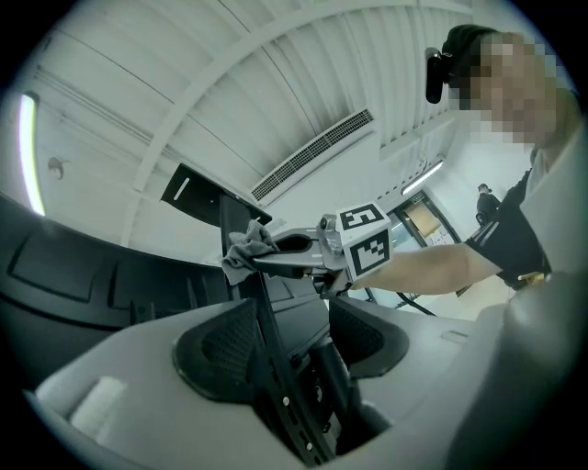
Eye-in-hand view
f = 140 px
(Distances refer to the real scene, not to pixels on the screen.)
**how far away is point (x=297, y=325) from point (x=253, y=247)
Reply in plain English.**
Close to 12.5 in.

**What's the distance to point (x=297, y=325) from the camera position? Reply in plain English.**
14.1 in or so.

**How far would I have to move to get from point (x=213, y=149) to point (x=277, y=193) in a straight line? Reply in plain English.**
About 30.1 in.

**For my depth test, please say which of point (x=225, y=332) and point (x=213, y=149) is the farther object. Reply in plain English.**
My answer is point (x=213, y=149).

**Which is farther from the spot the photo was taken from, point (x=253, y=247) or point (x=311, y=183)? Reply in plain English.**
point (x=311, y=183)

